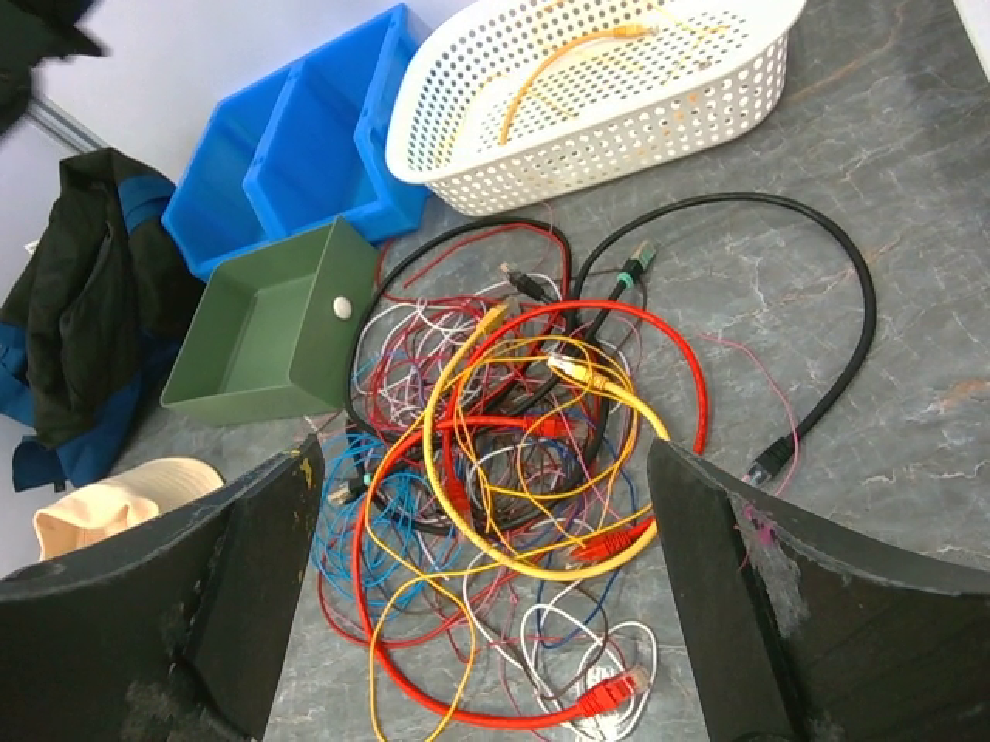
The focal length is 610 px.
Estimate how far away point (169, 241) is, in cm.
69.0
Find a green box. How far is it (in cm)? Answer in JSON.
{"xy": [263, 356], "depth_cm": 65.4}
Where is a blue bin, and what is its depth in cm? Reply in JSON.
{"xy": [290, 153], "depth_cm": 65.4}
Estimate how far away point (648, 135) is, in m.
0.455
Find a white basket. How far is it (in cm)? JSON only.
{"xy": [621, 107], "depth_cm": 42.6}
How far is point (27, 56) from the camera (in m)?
0.288
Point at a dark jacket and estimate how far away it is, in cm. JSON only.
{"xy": [98, 309], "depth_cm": 64.4}
